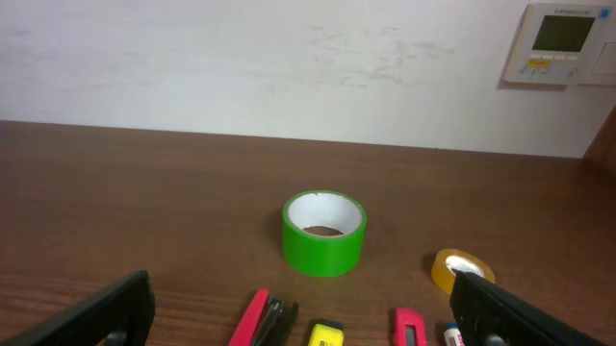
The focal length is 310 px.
d(the green tape roll located at <321, 255>, the yellow tape roll located at <454, 259>): 0.144 m
the green tape roll located at <321, 255> width, estimated: 0.080 m
